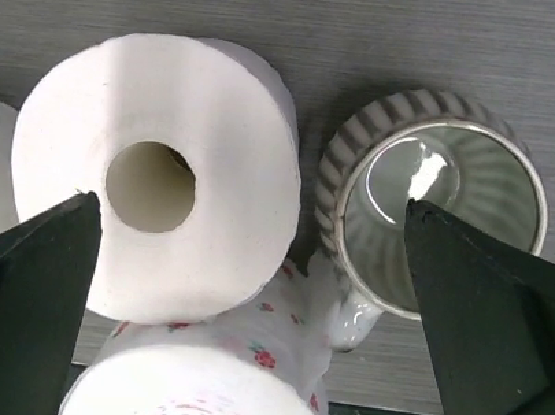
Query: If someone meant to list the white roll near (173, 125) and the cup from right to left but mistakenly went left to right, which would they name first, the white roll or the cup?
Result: The white roll.
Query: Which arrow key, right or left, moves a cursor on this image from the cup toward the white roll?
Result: Left.
